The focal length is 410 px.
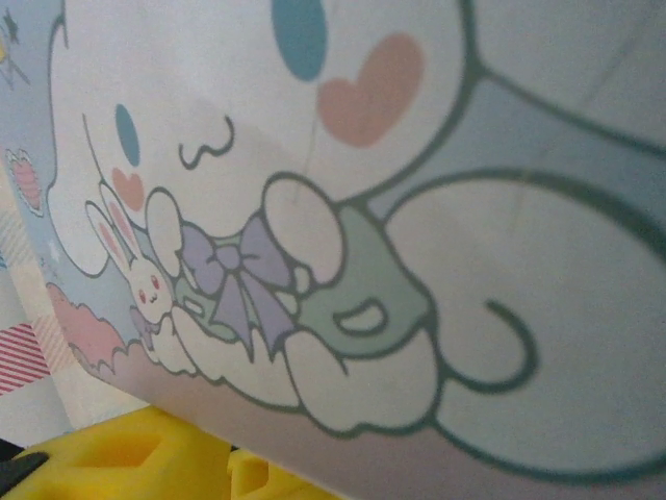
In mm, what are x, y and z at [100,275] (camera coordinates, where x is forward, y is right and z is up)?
(78, -43, -5)

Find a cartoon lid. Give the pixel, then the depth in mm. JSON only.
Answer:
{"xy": [416, 208], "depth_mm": 37}

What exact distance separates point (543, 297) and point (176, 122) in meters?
0.046

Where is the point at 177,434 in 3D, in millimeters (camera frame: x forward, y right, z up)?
(68, -25, -31)

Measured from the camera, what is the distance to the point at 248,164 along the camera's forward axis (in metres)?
0.047

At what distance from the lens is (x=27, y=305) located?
21.21 inches

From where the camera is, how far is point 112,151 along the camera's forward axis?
0.209ft

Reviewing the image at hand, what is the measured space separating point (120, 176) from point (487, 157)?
5.5cm

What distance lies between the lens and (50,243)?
88 mm

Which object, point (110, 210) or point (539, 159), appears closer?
point (539, 159)

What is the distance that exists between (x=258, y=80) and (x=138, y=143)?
0.084ft

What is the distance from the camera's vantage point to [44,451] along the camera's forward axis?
64mm

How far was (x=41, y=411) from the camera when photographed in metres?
0.594

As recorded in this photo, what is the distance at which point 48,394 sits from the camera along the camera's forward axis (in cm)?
60.5

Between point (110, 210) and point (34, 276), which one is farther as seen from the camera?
point (34, 276)

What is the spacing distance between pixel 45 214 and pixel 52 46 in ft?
0.117

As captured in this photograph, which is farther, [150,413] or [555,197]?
[150,413]

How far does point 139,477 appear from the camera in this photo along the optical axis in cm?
5.7
